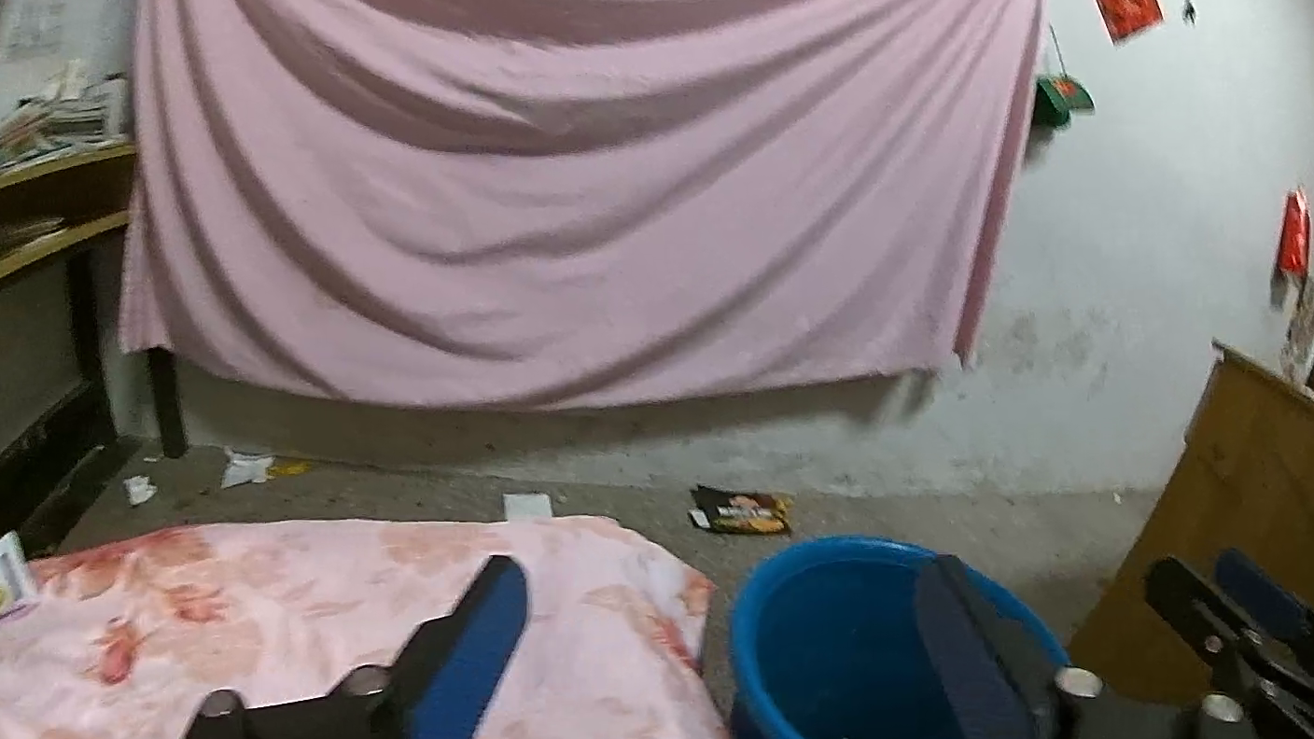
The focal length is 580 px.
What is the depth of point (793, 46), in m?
0.88
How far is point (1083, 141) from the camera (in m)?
1.14
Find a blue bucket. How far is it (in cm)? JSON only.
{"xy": [807, 650], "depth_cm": 48.7}
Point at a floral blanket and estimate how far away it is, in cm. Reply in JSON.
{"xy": [294, 622], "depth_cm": 22.6}
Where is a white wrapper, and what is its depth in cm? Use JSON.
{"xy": [247, 468], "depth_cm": 94.8}
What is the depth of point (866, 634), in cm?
48.8
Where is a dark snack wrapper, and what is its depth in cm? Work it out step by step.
Location: (744, 512)
Edges: (690, 507), (788, 519)
Apparent size = sqrt((788 - 690)^2 + (519 - 507)^2) = 99 px
Physical size: about 22.8 cm
Distance = focal length * physical size / apparent size = 580 * 22.8 / 99 = 133.6 cm
